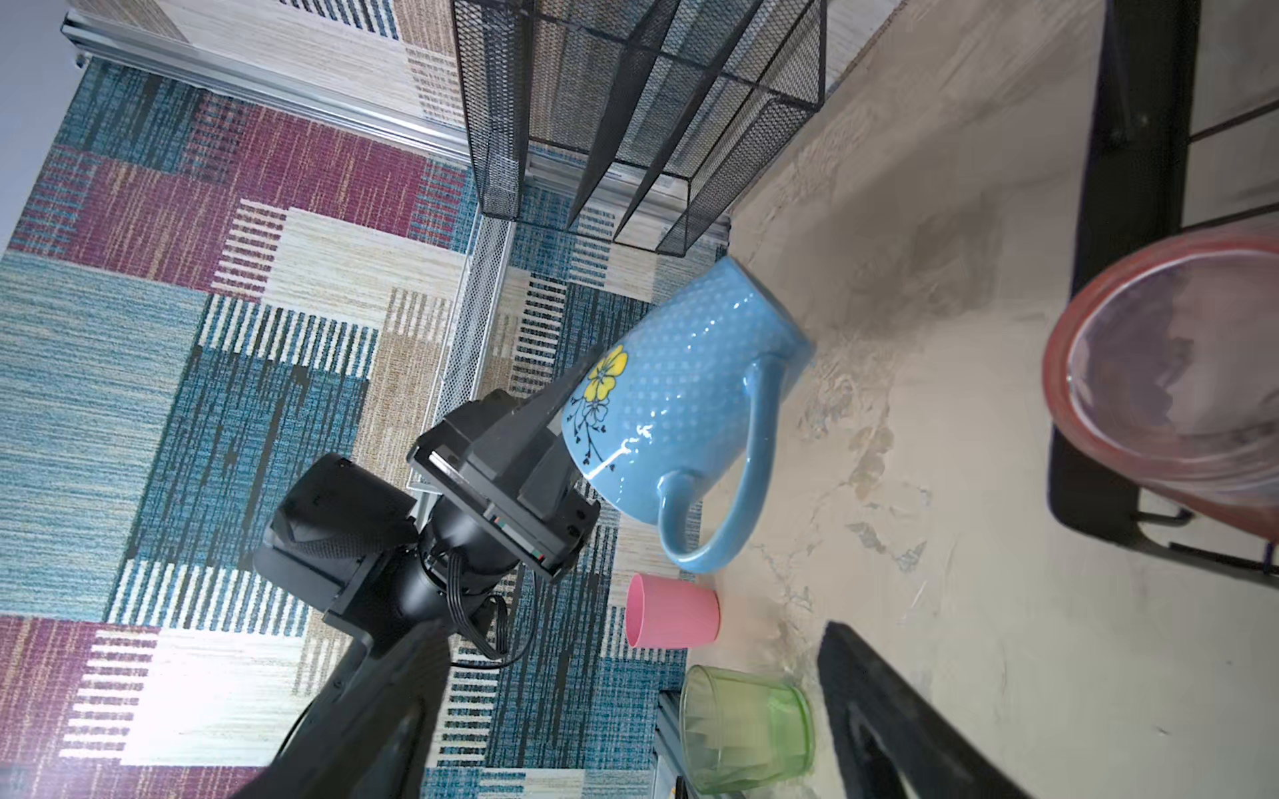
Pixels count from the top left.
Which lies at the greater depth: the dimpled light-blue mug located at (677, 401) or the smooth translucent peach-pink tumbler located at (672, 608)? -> smooth translucent peach-pink tumbler
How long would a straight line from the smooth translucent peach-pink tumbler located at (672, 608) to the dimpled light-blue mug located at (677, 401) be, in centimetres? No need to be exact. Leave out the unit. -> 45
